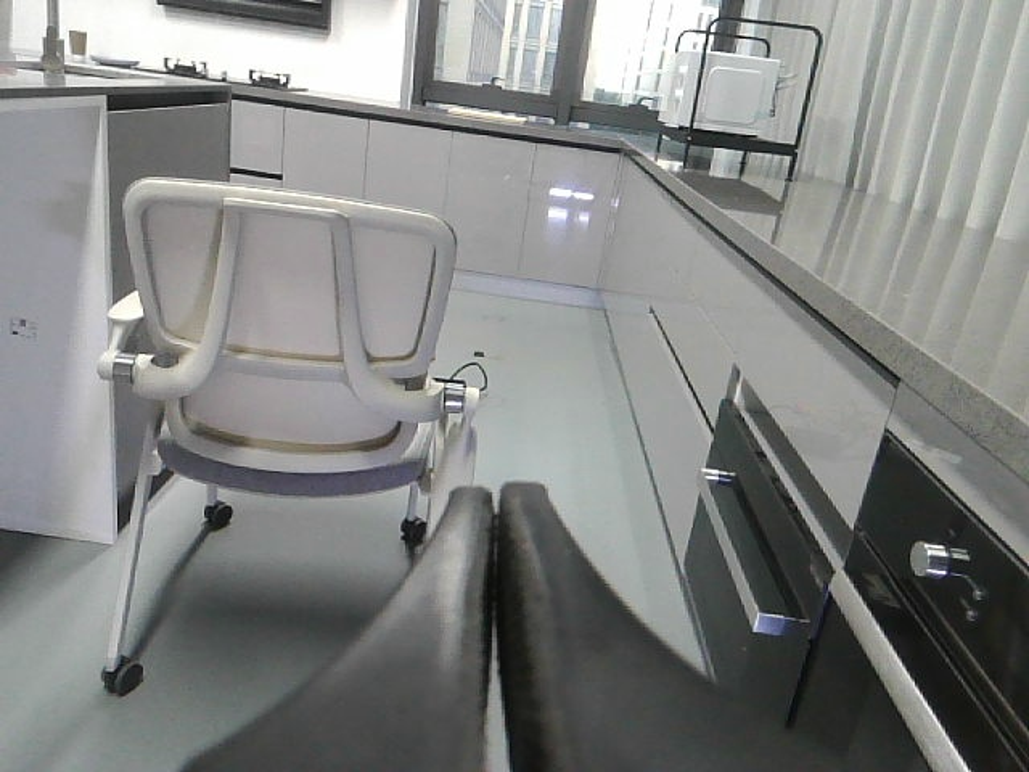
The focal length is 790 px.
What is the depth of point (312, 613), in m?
1.538
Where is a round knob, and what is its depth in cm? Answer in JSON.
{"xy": [934, 562], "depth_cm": 70.7}
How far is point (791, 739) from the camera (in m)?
0.062
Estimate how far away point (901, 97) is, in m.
2.345
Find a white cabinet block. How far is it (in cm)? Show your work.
Pixel: (327, 145)
Endpoints: (284, 150), (364, 156)
Apparent span = √((364 − 284)² + (156 − 150)²) = 80 px
True span ≈ 38.6 cm
Distance = focal length × true span ÷ apparent span = 790 × 38.6 ÷ 80 = 381.2 cm
